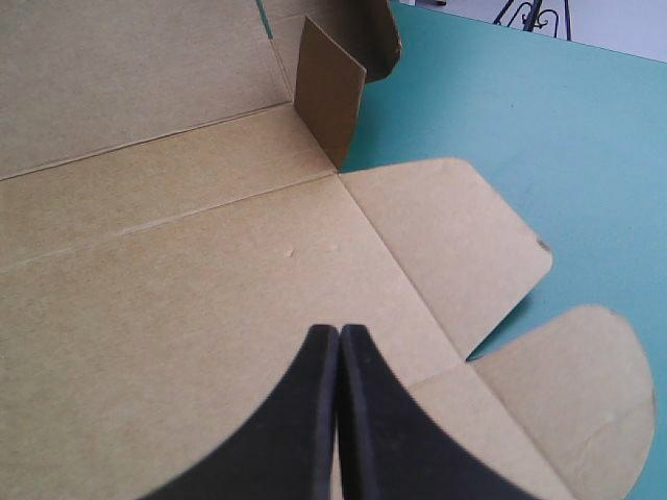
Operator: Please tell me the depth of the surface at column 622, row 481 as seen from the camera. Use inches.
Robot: Around 11in.
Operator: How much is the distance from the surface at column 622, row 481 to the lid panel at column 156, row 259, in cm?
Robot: About 31cm apart.
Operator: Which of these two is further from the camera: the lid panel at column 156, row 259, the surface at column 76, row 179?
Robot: That would be the surface at column 76, row 179.
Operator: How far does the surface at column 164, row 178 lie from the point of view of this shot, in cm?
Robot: Depth: 42cm.
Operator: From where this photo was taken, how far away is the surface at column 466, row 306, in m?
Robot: 0.34m.
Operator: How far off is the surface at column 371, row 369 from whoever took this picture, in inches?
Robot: 4in, roughly.
